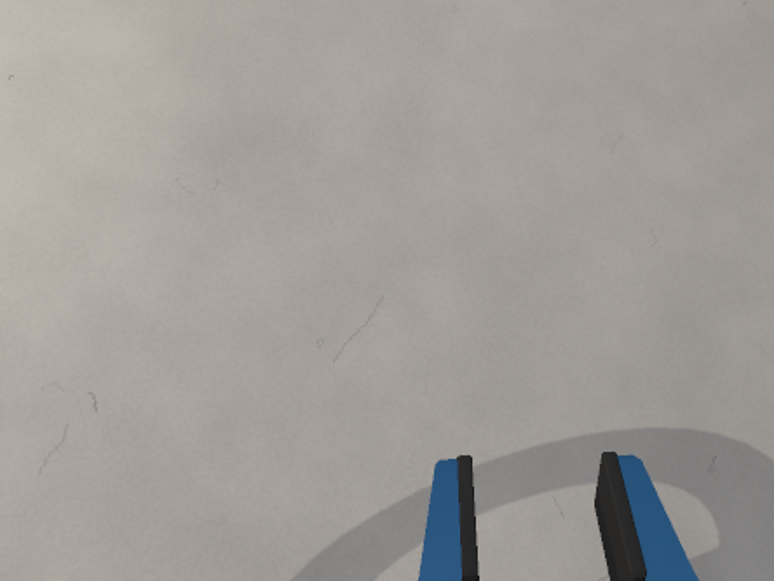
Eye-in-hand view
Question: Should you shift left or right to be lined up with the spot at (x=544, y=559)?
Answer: right

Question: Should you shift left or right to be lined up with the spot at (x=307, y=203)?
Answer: left

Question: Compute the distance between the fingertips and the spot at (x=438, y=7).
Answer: 16.4 centimeters

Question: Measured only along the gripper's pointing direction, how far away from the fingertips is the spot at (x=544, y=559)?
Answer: 4.5 centimeters

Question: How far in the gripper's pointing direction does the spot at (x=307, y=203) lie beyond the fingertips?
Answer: 11.1 centimeters

